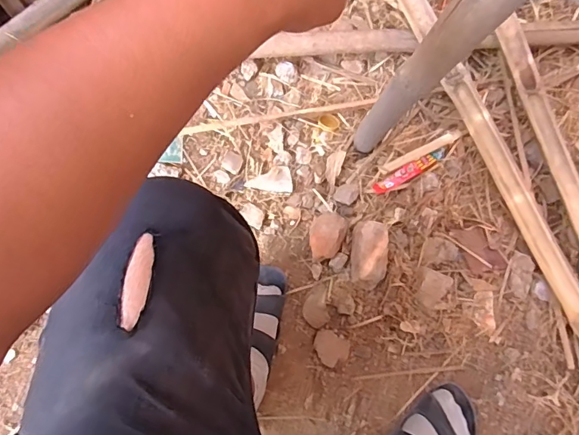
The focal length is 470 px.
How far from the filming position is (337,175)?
854 millimetres

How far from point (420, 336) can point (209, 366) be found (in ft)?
1.574

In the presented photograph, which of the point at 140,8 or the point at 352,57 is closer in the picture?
the point at 140,8

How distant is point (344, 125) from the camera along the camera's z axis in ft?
2.894

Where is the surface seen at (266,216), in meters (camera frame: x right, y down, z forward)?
(-0.041, -0.001, 0.840)

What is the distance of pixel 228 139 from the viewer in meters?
0.878

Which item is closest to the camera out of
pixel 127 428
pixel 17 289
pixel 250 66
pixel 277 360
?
pixel 17 289

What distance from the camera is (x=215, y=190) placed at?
34.03 inches

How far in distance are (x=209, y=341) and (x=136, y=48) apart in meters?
0.273

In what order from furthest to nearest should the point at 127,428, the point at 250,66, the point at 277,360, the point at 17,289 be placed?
the point at 250,66 → the point at 277,360 → the point at 127,428 → the point at 17,289

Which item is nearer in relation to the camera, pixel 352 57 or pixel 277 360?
pixel 277 360

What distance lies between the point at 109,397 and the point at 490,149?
69.9 centimetres

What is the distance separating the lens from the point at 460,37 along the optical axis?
1.253 feet

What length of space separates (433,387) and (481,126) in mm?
449

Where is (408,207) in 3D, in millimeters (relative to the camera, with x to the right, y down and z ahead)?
(215, -19, 835)

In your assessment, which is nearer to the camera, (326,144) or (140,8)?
(140,8)

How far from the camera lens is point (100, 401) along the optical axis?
1.242 ft

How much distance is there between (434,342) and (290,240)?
0.299m

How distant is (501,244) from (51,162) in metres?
0.777

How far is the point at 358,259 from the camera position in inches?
30.75

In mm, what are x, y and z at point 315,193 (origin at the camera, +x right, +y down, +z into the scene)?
(47, -45, 847)

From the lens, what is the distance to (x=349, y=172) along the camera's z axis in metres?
0.862

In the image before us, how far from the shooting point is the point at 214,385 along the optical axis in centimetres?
40.9
